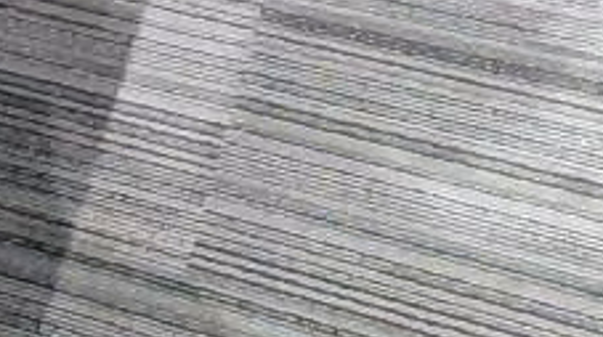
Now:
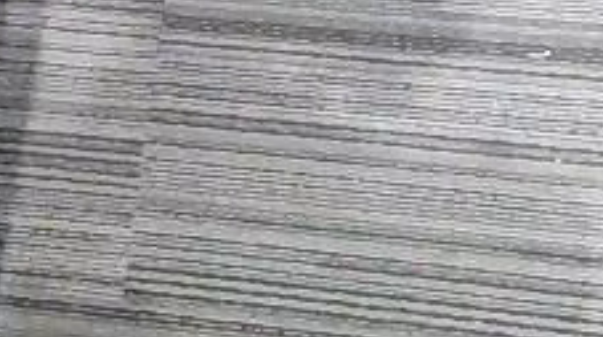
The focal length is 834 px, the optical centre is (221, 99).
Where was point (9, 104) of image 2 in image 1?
[103, 72]
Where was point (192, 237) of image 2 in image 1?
[260, 225]
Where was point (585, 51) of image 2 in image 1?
out of view
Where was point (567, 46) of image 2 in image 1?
out of view
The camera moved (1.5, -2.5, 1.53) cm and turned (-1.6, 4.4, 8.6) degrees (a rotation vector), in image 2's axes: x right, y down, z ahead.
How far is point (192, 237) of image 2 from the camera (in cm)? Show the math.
In image 1: (260, 225)
Lens distortion: small
Corrected for the turn = (260, 225) rotated by (1.6, -4.4, -8.6) degrees = (213, 199)
Shift in y = 199 - 237 = -38 px
Pixels from centre = 199 - 99 = 100 px
Depth = (focal length * move down - pixels from centre * move ahead) / shift = (834 * (-2.5) - 100 * 1.53) / (-38) = (-2085 - 153) / (-38) = -2238 / (-38) = 58.9 cm
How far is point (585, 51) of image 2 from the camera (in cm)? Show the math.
In image 1: out of view, so can't triangulate
Depth by eye ~ 58.5 cm
